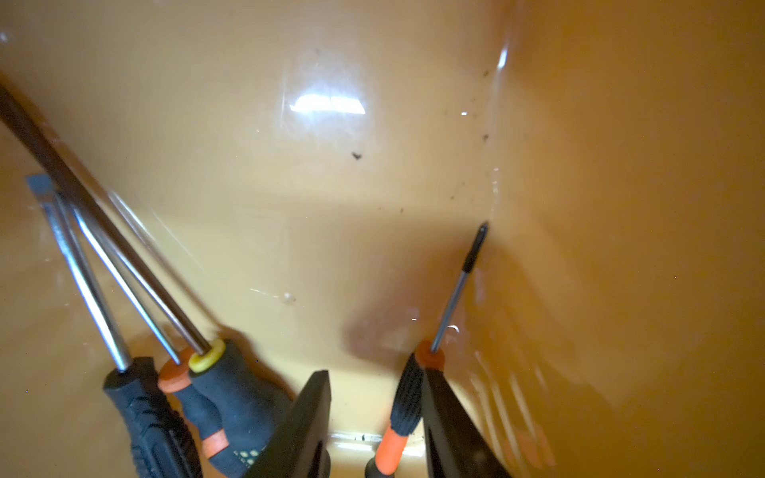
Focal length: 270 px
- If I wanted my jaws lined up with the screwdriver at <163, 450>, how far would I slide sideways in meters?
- left 0.095 meters
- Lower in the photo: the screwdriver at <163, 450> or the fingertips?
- the screwdriver at <163, 450>
